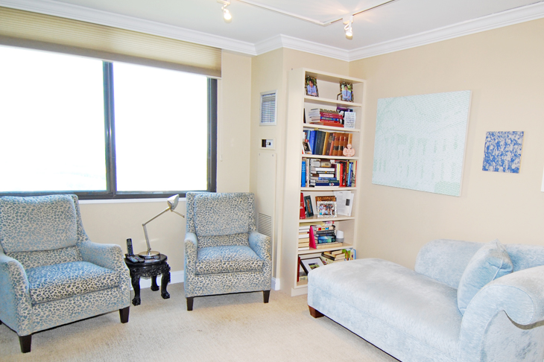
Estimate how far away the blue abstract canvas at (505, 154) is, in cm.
301.4
